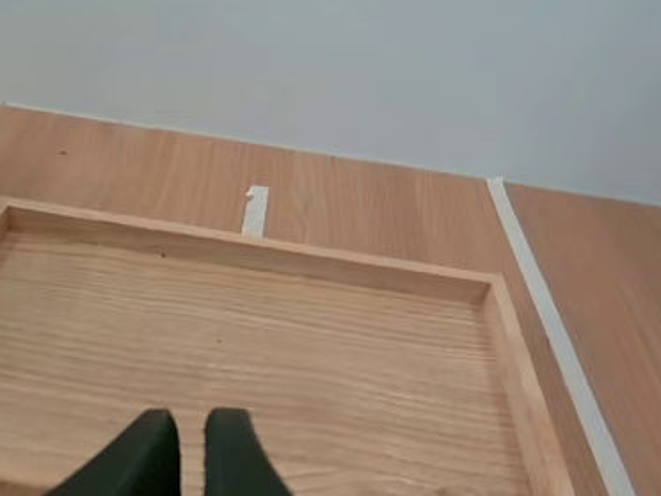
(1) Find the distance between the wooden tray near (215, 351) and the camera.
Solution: About 29.8 cm.
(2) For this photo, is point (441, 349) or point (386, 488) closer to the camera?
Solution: Point (386, 488) is closer to the camera.
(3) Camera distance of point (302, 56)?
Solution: I'd say 44.9 cm.
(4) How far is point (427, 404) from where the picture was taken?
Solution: 29.7 cm, roughly.
